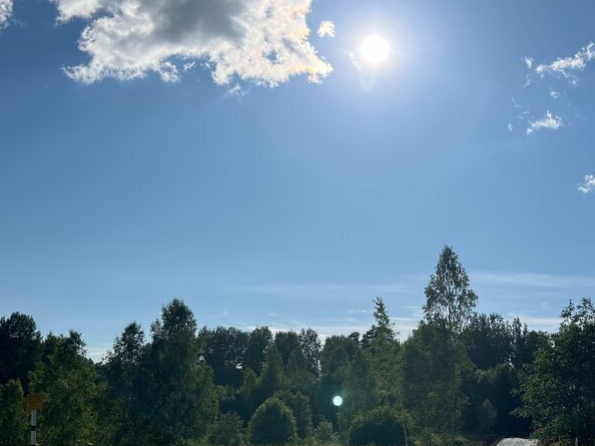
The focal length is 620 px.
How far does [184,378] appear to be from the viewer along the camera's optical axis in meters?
54.9

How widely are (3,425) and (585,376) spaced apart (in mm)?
44871

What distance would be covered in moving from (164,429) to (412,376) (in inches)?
863

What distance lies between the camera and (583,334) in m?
29.4

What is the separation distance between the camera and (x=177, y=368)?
2167 inches

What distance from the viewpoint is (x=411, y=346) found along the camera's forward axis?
166 feet

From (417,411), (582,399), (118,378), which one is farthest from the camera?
(118,378)

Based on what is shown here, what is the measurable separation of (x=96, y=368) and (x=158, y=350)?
75.1ft

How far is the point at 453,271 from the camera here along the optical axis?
51948 mm

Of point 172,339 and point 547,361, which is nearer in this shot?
point 547,361

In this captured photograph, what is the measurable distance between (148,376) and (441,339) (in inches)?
1007

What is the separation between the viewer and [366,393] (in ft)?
223

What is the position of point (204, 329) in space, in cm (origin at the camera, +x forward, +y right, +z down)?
(6131, -897, 1050)

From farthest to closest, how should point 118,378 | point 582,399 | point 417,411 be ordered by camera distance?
point 118,378
point 417,411
point 582,399

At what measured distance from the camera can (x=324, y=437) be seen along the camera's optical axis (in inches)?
2277

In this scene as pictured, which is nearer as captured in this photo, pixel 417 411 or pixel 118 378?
pixel 417 411

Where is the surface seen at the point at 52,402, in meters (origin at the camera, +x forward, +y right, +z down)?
(48.50, -18.45, 13.72)

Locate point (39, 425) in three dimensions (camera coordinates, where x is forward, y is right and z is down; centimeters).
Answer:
(4801, -1924, 1531)

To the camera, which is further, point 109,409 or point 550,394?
point 109,409

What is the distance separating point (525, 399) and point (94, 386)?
128ft

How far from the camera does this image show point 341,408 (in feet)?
226

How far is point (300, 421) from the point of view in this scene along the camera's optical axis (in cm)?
6516

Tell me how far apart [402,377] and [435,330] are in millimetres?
4765
